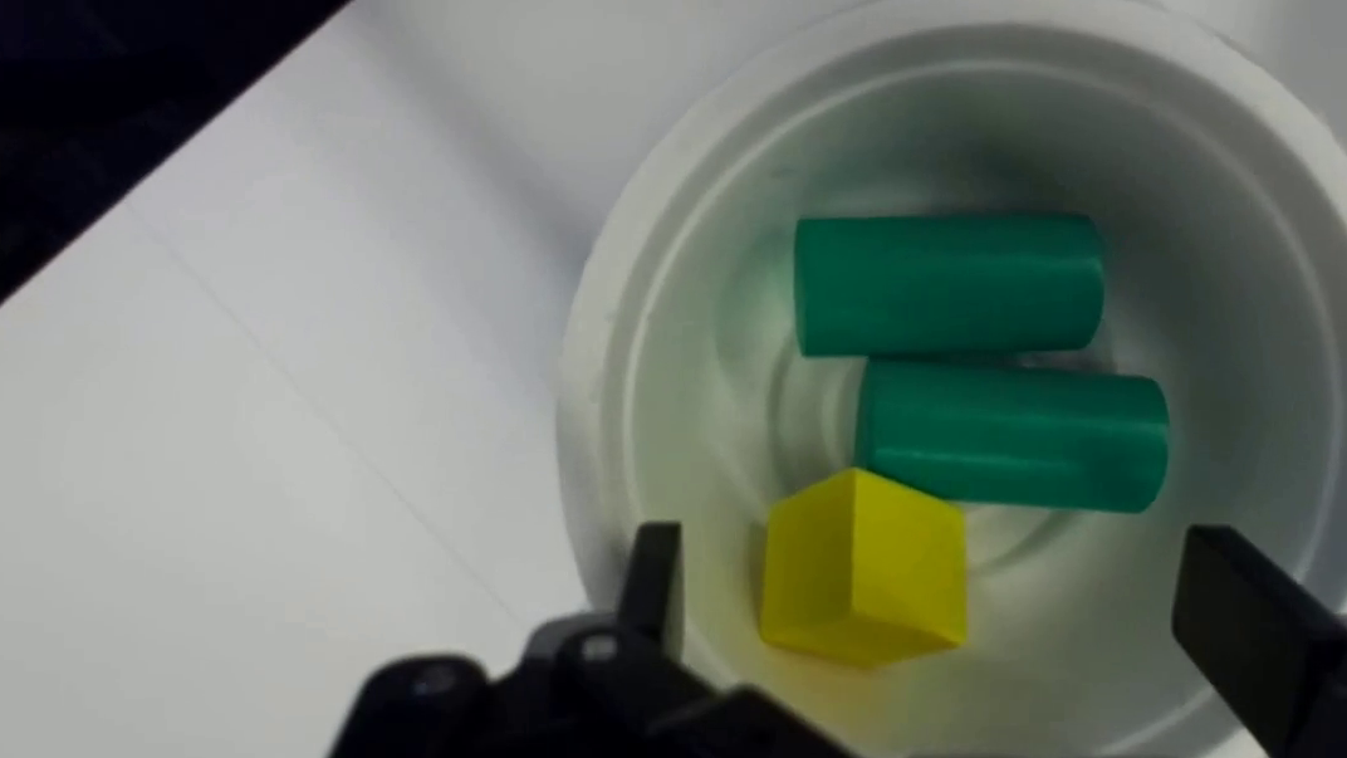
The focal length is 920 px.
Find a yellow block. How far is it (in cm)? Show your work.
Pixel: (862, 610)
Edge pixels: (764, 568), (965, 568)
Apparent size = 965 − 764 = 201 px
Physical size ≈ 4.1 cm
Distance from the camera = focal length × physical size / apparent size = 920 × 4.1 / 201 = 18.8 cm
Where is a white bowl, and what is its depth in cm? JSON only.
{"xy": [951, 103], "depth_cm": 17.3}
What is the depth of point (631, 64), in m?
0.212
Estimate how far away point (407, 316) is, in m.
0.216
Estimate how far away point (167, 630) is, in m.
0.222
